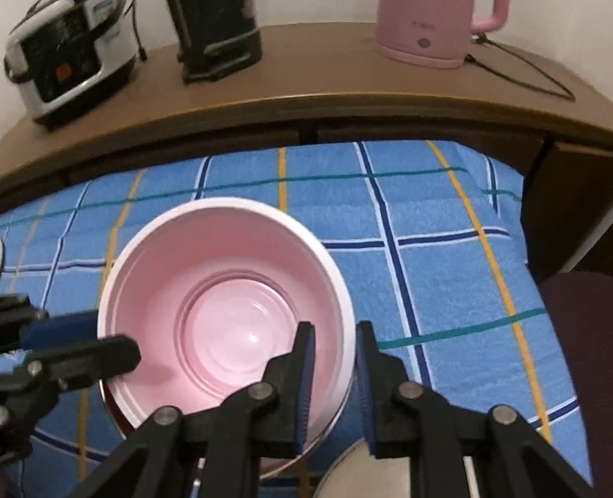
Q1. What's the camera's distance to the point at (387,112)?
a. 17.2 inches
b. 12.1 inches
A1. b

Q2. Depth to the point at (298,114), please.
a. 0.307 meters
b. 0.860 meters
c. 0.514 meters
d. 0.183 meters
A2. a

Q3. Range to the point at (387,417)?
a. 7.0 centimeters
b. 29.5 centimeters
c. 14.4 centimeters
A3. a

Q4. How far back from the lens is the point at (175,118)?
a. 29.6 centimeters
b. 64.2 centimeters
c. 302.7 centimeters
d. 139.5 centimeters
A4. a

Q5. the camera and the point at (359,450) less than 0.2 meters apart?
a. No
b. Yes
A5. b

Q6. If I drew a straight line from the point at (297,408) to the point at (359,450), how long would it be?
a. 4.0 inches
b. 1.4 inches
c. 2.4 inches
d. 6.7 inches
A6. c

